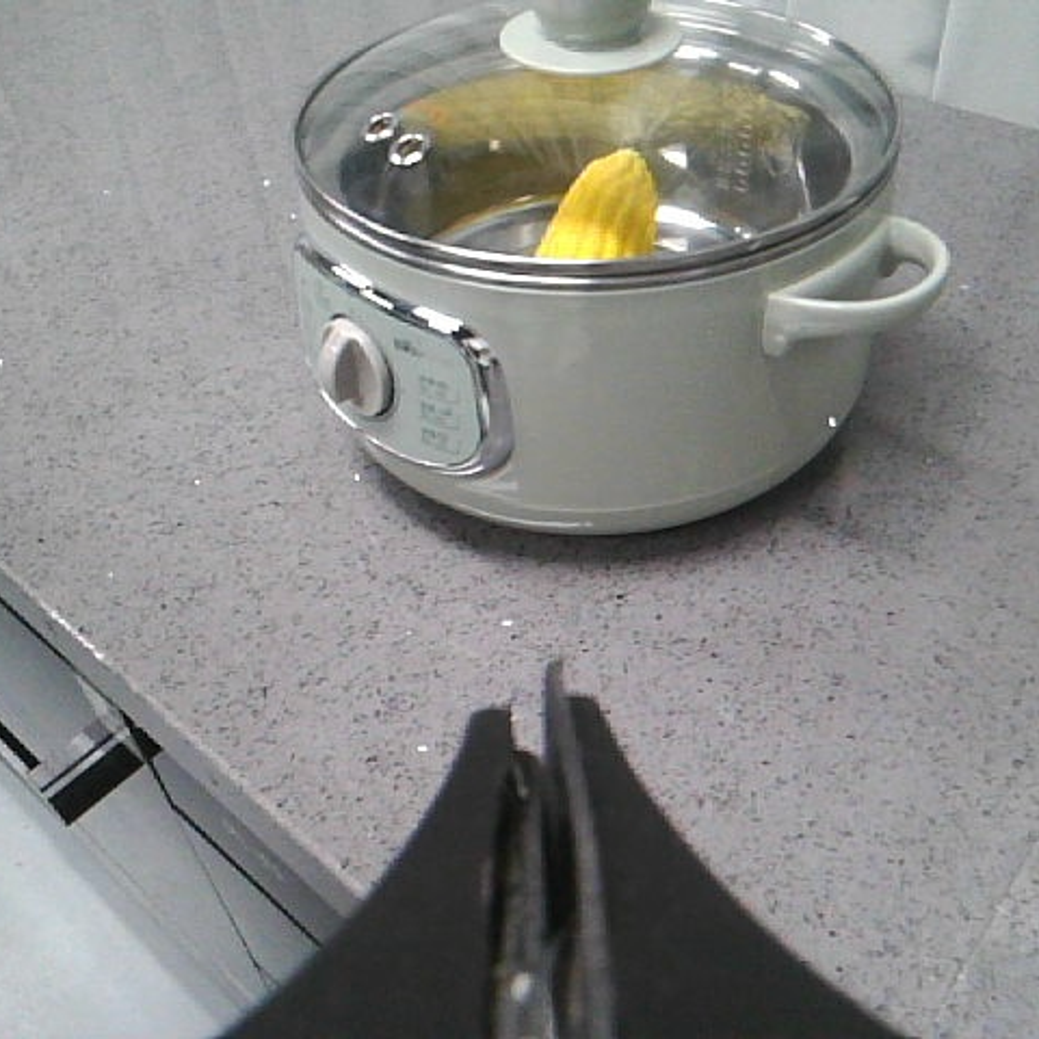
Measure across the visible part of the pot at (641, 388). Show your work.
Actual span ≈ 23.5 cm
Opposite edges: (297, 271), (946, 260)
Span in the image = √((946 − 297)² + (271 − 260)²) = 649 px
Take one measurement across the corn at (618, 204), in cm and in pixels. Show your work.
Actual span ≈ 4.2 cm
Opposite edges: (561, 204), (656, 204)
Span in the image = 656 − 561 = 95 px
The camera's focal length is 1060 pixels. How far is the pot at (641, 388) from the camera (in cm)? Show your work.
Depth = focal length × actual span ÷ span in the image = 1060 × 23.5 ÷ 649 = 38.4 cm
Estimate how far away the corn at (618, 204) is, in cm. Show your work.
Depth = focal length × actual span ÷ span in the image = 1060 × 4.2 ÷ 95 = 46.9 cm
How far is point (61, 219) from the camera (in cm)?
66.9
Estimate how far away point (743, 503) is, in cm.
43.2
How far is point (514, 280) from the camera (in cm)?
34.6
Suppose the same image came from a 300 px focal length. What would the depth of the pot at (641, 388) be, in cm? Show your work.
Depth = focal length × actual span ÷ span in the image = 300 × 23.5 ÷ 649 = 10.9 cm
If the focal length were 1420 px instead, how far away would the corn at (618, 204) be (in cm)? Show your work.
Depth = focal length × actual span ÷ span in the image = 1420 × 4.2 ÷ 95 = 62.8 cm
